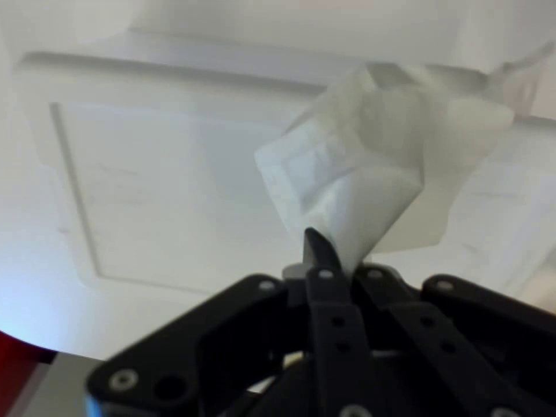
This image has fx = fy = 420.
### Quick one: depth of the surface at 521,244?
about 277 mm

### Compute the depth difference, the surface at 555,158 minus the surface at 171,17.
about -96 mm

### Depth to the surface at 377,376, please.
about 80 mm

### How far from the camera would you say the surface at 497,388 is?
about 77 mm

